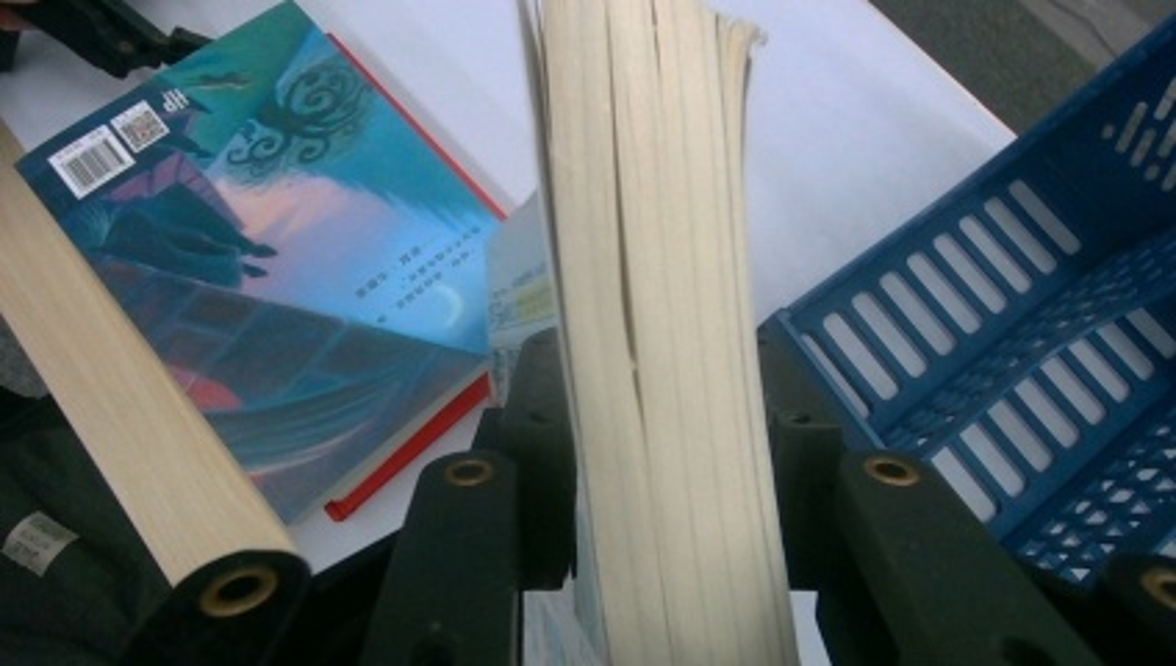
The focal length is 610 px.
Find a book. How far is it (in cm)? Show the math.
Position in the image: (278, 226)
Opposite edges: (167, 72), (441, 431)
Size in pixels = sqrt((441 - 167)**2 + (431 - 72)**2) = 452 px
Physical size ~ 24.5 cm
Distance from the camera = focal length * physical size / size in pixels = 610 * 24.5 / 452 = 33.1 cm
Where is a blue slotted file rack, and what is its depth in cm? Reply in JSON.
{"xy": [983, 342], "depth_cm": 35.7}
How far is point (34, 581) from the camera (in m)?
0.366
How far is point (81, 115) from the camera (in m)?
0.362
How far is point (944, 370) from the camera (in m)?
0.350
